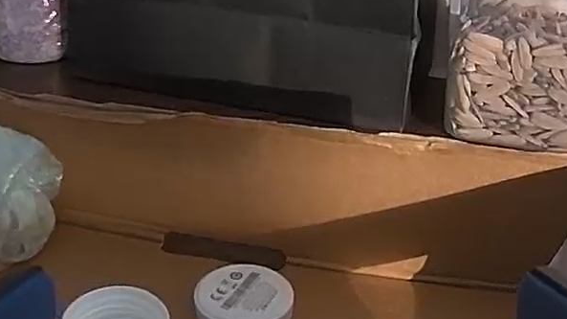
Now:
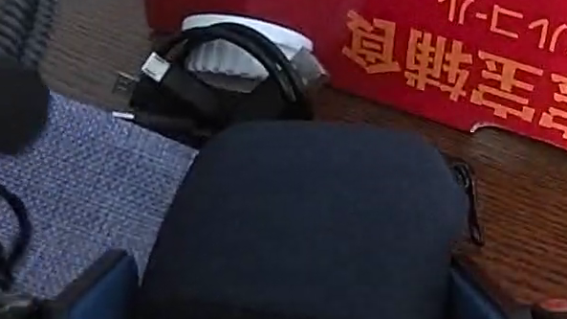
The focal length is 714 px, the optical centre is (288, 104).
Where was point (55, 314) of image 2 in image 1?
on the gripper
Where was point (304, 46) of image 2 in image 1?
out of view
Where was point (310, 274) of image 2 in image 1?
out of view
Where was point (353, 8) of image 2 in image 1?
out of view
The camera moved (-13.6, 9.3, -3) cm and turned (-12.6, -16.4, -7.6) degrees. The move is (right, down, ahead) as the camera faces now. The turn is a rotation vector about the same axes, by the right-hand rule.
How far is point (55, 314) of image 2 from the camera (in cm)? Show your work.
Match in image 1: it moves with the camera, so can't triangulate
Depth ≈ 9.5 cm
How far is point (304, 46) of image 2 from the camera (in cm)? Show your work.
Match in image 1: out of view, so can't triangulate
Depth ≈ 20.3 cm
